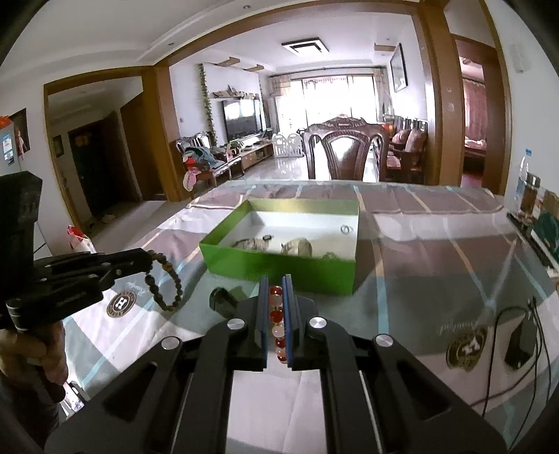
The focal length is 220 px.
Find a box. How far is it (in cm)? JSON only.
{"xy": [288, 219], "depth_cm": 51.6}
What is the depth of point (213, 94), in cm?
351.8
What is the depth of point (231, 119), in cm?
415.0
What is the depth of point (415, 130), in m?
2.076
